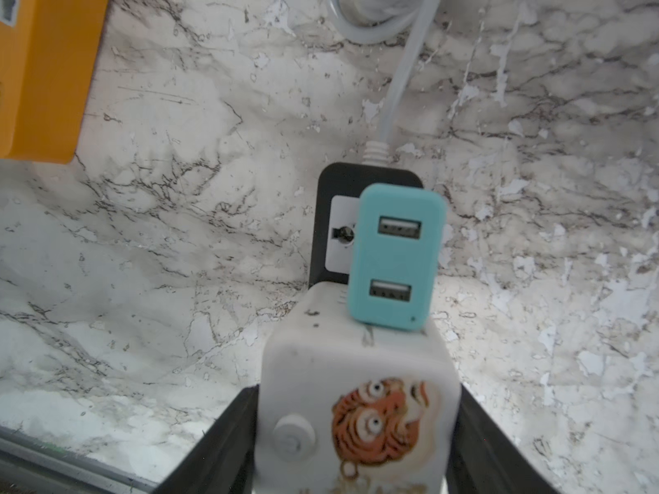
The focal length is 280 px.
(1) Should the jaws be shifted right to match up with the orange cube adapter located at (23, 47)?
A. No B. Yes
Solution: A
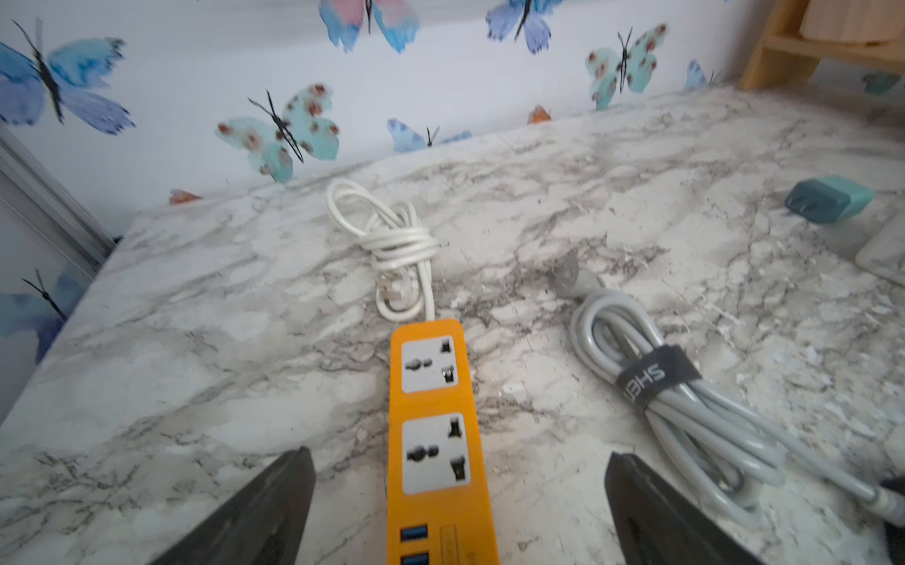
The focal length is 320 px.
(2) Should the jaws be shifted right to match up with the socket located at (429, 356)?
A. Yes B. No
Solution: B
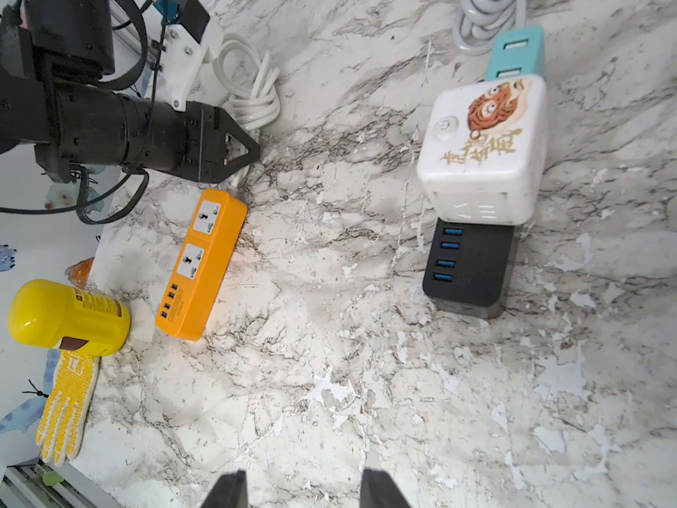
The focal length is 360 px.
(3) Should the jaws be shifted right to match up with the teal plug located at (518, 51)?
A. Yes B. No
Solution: A
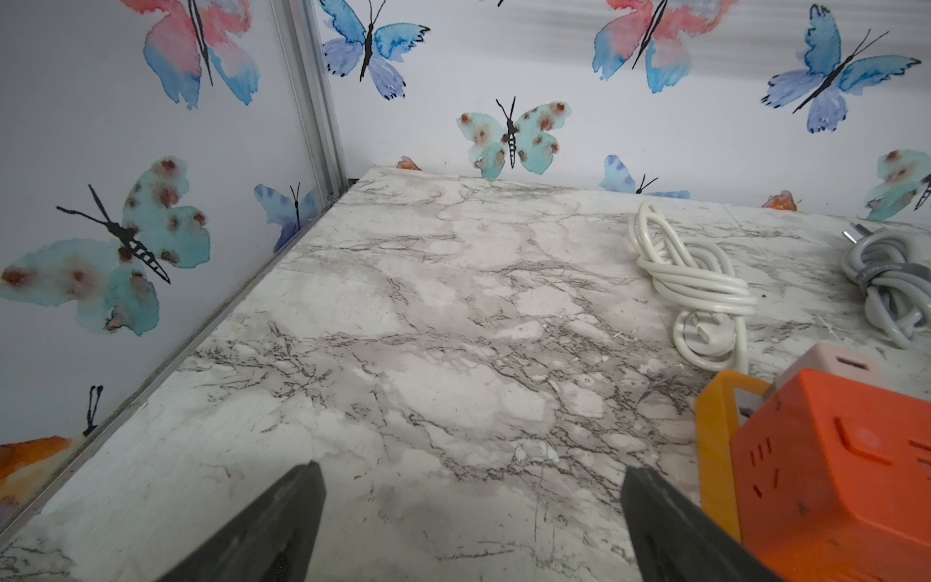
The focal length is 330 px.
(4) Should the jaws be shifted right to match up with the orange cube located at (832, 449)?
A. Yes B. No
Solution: A
